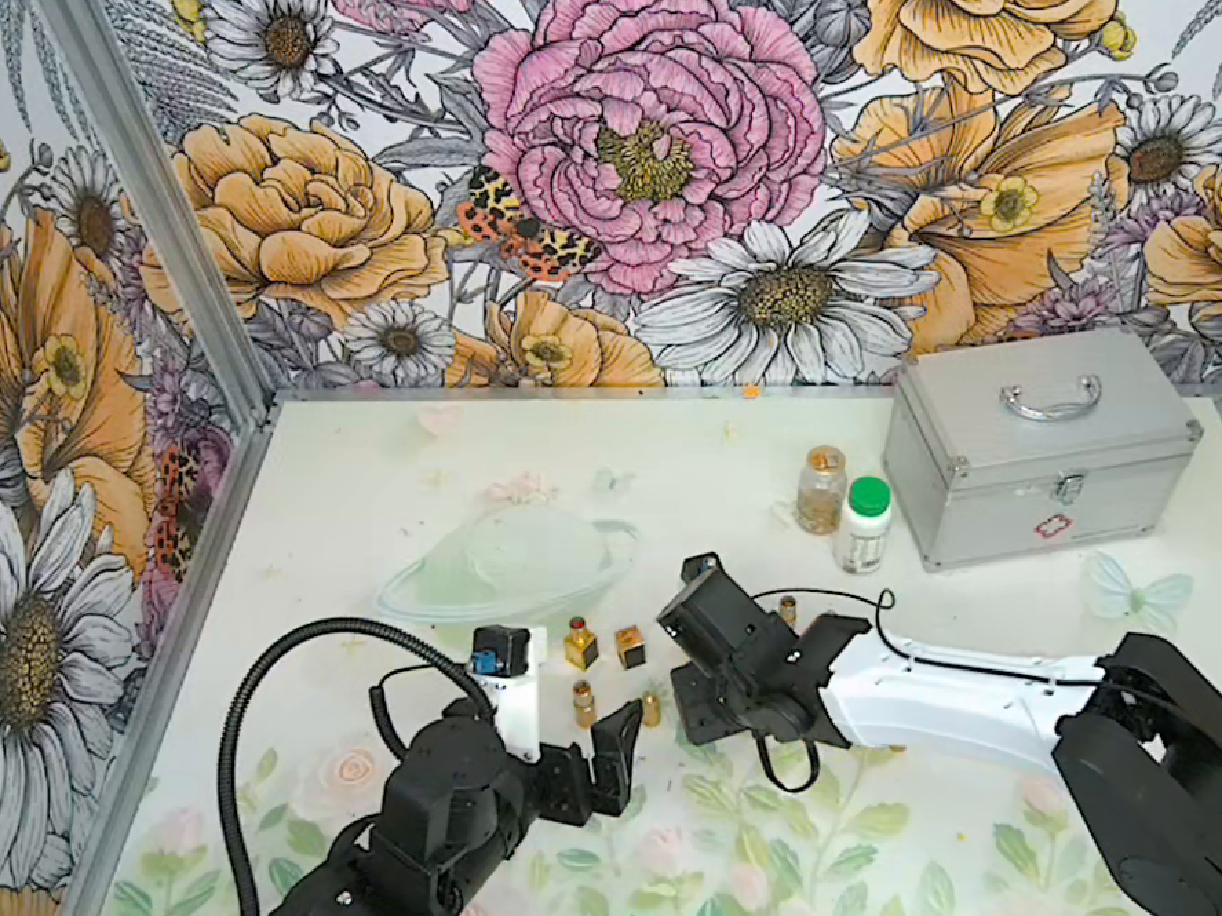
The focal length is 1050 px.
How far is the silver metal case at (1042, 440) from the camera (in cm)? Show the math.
Real size ≈ 21.7 cm
Endpoints: (1026, 334), (1058, 545)
Apparent size = √((1058 − 1026)² + (545 − 334)²) = 213 px
Distance = focal length × real size / apparent size = 1050 × 21.7 / 213 = 107.0 cm
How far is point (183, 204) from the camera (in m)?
1.066
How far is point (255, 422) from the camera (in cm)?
126.9
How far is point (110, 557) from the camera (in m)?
0.989
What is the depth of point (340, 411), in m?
1.251
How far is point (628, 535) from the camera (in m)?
1.115
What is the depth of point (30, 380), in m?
0.867
